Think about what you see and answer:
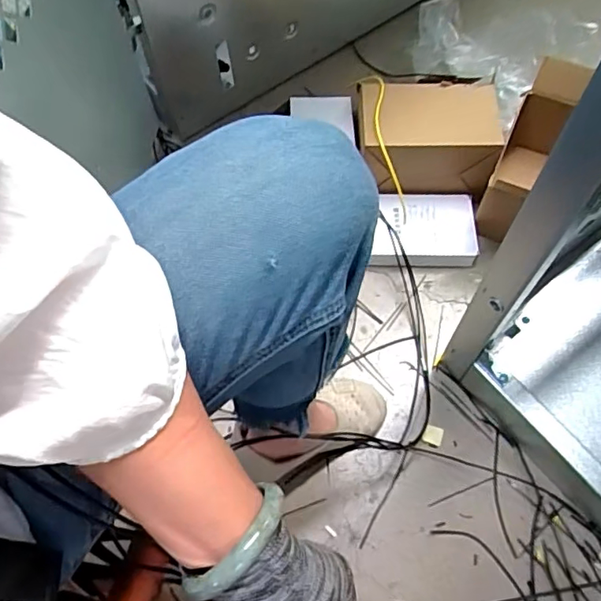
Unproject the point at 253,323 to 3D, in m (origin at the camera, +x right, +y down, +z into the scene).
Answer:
(-0.026, 0.013, 0.312)

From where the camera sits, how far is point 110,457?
264mm

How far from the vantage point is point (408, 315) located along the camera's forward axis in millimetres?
810

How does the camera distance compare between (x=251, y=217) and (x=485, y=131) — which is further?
(x=485, y=131)

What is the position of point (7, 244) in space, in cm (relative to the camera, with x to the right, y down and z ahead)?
(-11.9, -2.3, 22.5)

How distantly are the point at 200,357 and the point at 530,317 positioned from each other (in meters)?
0.595

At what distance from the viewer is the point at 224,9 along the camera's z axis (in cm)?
94.5

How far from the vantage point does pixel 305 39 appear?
974 mm

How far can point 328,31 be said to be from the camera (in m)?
1.055

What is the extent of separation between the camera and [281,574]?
11.65 inches

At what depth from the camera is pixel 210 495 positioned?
283 mm

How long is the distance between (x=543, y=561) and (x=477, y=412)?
0.188m

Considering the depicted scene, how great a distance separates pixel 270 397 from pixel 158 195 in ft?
0.658

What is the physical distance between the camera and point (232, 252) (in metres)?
0.293

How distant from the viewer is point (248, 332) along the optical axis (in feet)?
1.036

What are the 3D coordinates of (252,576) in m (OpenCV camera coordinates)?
(-0.025, 0.147, 0.294)

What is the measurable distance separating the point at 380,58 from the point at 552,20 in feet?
1.028

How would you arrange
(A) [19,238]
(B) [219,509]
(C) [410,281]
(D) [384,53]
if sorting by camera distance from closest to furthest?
(A) [19,238]
(B) [219,509]
(C) [410,281]
(D) [384,53]

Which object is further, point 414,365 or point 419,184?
point 419,184

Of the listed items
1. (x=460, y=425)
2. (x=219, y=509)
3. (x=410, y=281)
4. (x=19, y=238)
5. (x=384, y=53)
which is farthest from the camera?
(x=384, y=53)

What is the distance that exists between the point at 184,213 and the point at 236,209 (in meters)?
0.029

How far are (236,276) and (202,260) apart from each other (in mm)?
20

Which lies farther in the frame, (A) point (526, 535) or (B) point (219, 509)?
(A) point (526, 535)
